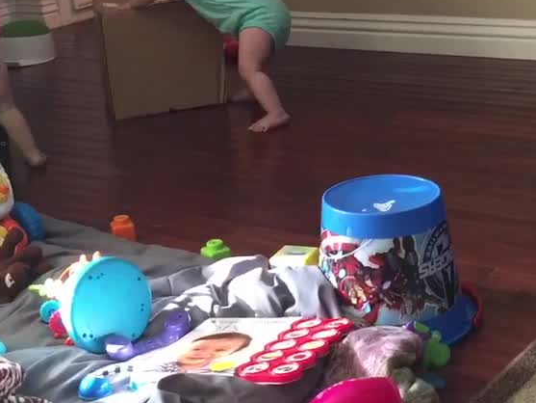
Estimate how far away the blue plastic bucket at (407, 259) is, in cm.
191.5
